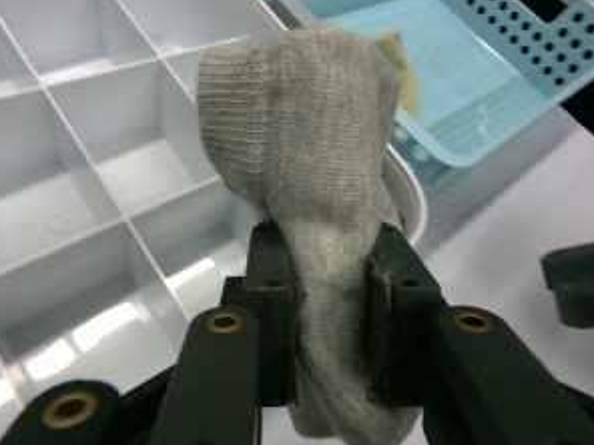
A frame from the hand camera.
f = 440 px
The point at [105, 51] sits 28.7cm from the camera.
Of the grey sock at [314, 171] and the blue basket at [584, 51], the one nearer the lens is the grey sock.
The additional distance from the camera to the point at [546, 177], beyond the point at [396, 143], is 12.7cm.
Comparing the point at [458, 231] with the point at [562, 277], the object at greater depth is the point at [458, 231].
